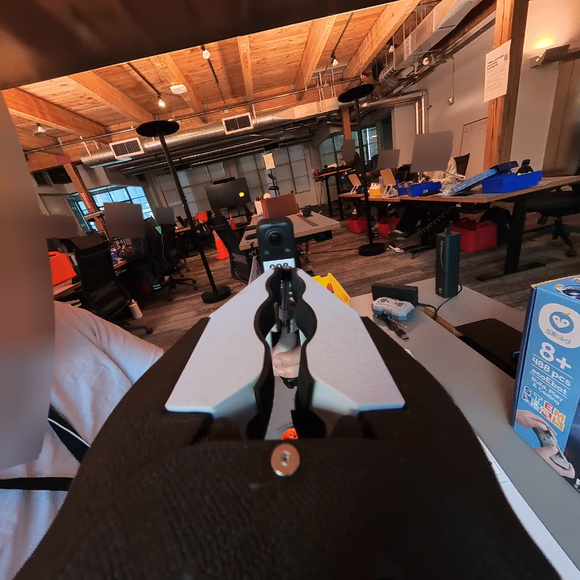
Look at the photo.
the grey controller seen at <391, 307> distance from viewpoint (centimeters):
64.5
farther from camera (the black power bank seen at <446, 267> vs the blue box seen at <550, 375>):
black power bank
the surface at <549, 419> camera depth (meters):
0.285
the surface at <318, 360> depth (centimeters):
7.7
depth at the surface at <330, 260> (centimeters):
358.2
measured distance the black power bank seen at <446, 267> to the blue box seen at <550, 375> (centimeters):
43.9
